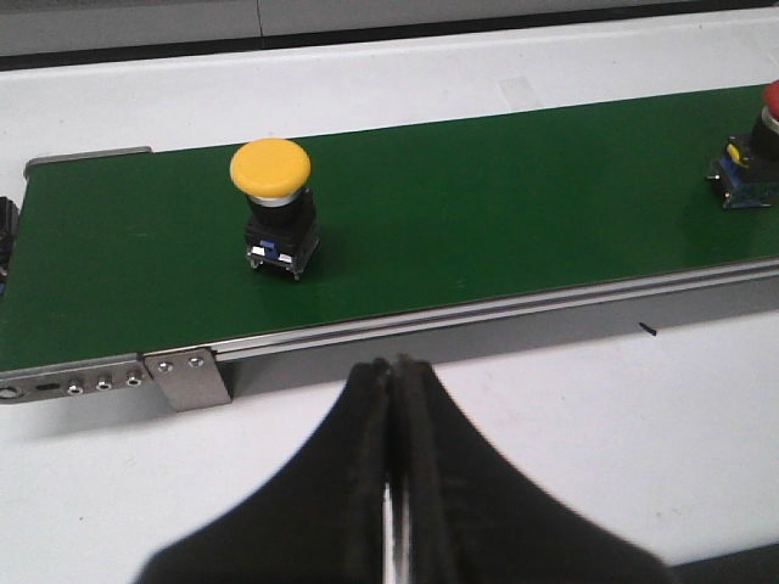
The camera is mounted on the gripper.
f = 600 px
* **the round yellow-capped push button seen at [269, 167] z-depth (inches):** 11.1
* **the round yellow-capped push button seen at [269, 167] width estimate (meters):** 0.038
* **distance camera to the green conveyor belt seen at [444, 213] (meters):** 0.369
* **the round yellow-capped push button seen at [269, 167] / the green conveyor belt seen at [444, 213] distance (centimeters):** 12.6
